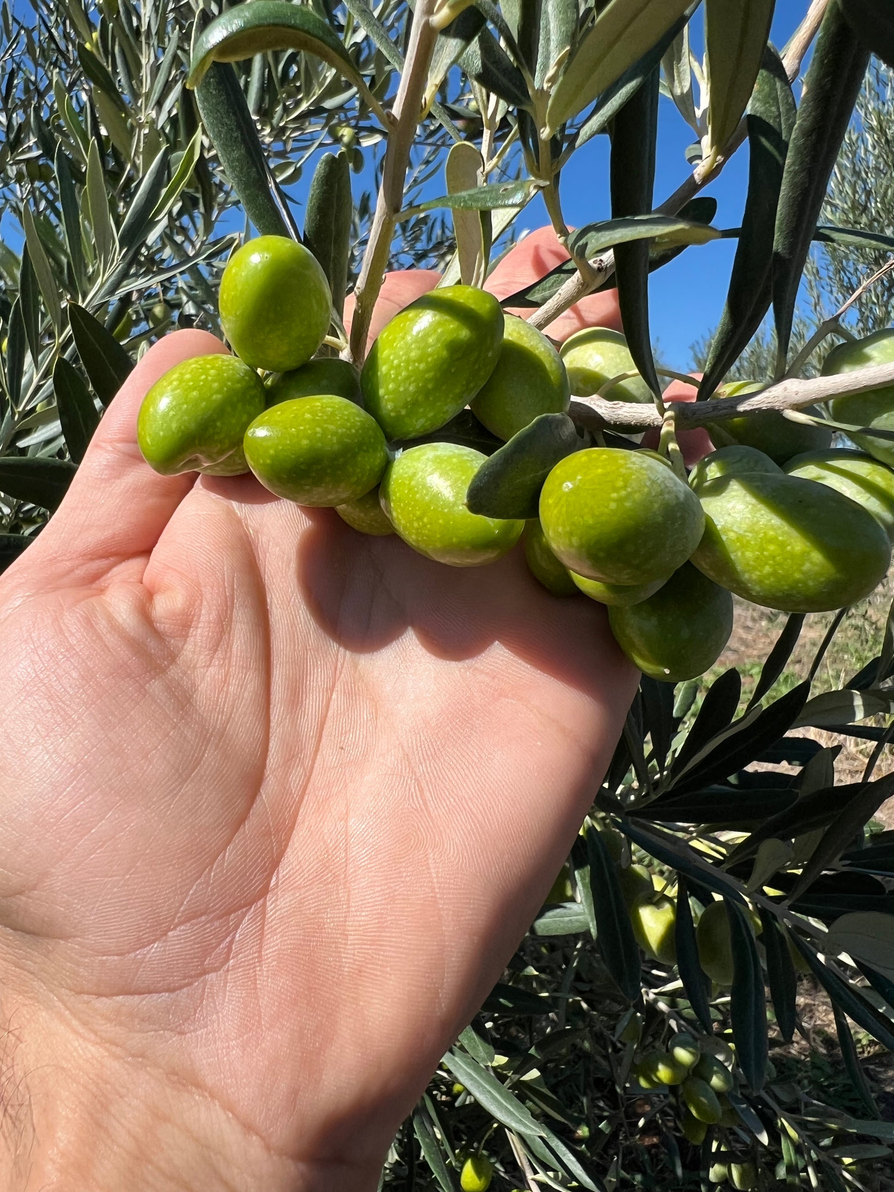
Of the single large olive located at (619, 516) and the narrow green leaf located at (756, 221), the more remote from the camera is the narrow green leaf.
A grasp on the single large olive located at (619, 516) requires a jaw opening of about 2.0 centimetres.
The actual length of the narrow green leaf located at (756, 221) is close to 6.1 centimetres.
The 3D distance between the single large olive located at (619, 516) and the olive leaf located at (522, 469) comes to 1.6 centimetres.
